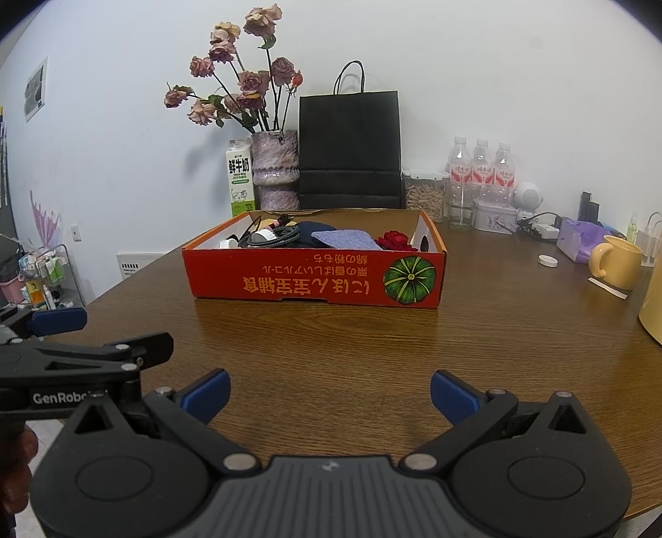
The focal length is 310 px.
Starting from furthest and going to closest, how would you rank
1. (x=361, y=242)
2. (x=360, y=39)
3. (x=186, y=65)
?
(x=186, y=65)
(x=360, y=39)
(x=361, y=242)

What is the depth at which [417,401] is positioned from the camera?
23.1cm

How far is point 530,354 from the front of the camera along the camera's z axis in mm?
266

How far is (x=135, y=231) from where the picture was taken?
44.05 inches

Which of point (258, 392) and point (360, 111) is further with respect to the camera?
point (360, 111)

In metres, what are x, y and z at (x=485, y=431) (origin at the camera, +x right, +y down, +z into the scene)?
(0.038, 0.033, 0.065)

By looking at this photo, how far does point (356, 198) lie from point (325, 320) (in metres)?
0.485

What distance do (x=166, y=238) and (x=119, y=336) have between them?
910 millimetres

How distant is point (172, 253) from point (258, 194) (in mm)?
343

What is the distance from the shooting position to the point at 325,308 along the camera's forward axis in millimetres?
367

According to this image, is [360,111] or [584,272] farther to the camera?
[360,111]

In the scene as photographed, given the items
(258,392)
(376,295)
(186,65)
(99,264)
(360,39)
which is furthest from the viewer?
(99,264)

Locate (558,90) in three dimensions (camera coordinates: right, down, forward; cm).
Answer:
(63.0, -58.1, 53.0)

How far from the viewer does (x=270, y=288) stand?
1.228 ft

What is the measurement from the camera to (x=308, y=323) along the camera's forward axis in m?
0.341

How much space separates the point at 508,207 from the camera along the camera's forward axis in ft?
2.107

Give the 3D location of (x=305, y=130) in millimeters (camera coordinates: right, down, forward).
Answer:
(-69, -427, 694)

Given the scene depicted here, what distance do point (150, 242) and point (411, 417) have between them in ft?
4.165

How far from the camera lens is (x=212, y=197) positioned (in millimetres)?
961

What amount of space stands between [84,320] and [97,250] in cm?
148.0

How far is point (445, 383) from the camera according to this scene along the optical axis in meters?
0.116

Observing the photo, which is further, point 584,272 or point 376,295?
point 584,272

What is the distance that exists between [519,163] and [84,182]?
5.892 ft
